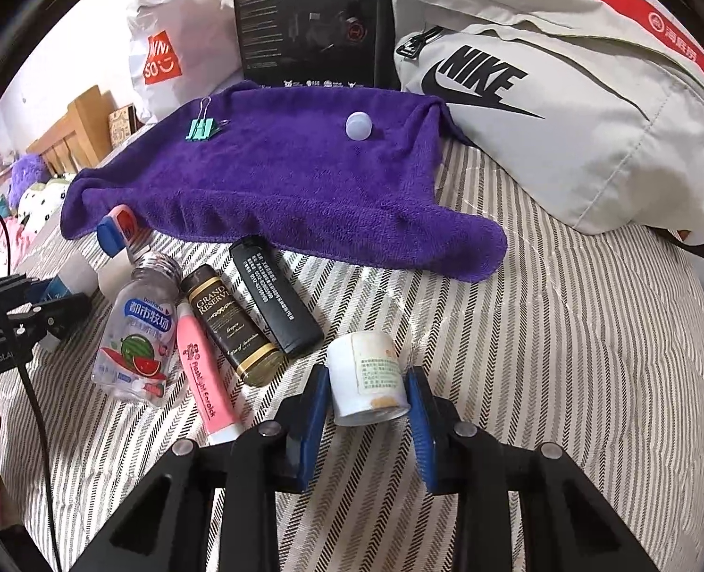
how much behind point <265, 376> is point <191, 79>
17.9 cm, approximately.

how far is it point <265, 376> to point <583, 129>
It's about 24.4 cm.

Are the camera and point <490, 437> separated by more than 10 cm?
No

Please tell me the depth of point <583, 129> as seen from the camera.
Estimated at 12.6 cm.

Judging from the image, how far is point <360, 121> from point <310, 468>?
roughly 25.3 cm

